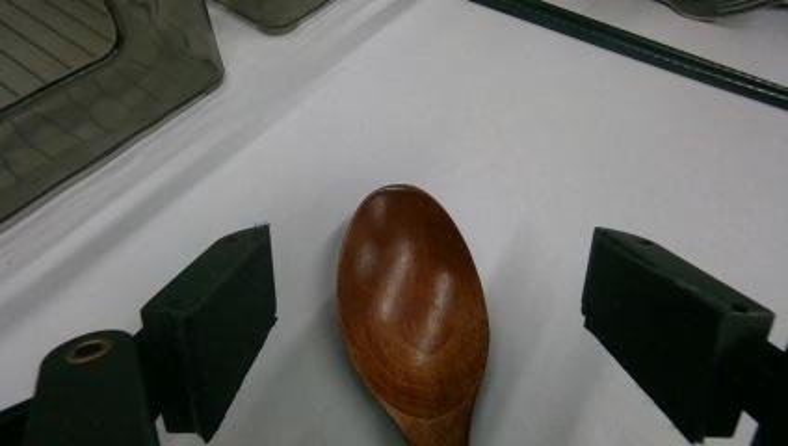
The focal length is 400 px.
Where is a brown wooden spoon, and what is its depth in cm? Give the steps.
Location: (415, 307)
Edge pixels: (339, 314), (487, 314)
Apparent size = 487 - 339 = 148 px
True size ≈ 4.2 cm
Distance = focal length * true size / apparent size = 400 * 4.2 / 148 = 11.4 cm
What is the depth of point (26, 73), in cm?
15.6
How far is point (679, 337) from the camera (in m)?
0.06
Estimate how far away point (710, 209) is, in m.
0.15
